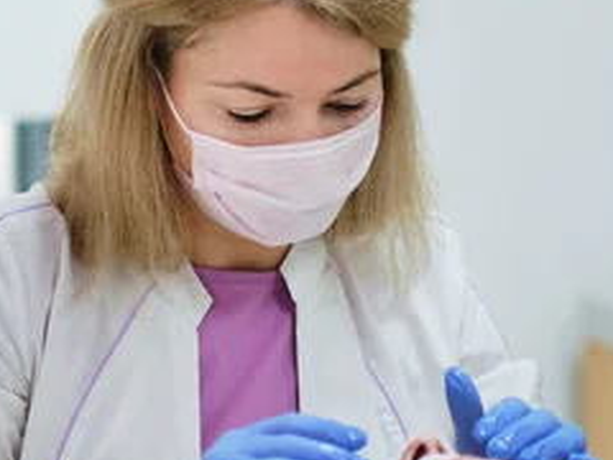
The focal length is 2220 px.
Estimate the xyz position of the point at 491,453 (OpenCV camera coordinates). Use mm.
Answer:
(136, 165, 1633)

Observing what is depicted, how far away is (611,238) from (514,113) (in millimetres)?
218

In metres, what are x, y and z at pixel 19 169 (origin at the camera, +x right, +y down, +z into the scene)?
(-0.40, -0.08, 3.15)

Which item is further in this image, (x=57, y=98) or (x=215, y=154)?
(x=57, y=98)

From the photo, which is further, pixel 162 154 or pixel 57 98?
pixel 57 98

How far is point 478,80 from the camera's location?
283 centimetres

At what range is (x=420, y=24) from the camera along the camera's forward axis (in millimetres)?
2800

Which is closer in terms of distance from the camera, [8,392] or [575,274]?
[8,392]

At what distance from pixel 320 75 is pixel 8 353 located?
0.33m

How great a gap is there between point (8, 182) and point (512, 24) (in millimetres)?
772

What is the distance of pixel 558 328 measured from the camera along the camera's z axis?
2904mm

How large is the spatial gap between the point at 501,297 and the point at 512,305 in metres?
0.02

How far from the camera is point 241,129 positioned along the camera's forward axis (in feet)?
5.72

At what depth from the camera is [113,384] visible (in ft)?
5.86

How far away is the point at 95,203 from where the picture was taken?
1.81 m

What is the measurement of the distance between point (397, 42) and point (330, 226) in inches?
7.6

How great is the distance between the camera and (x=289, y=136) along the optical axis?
1.74m

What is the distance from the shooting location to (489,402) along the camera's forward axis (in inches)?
74.3

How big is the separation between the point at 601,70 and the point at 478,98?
17 cm

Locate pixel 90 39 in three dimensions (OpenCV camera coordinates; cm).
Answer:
(-17, -15, 182)

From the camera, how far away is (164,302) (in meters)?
1.81
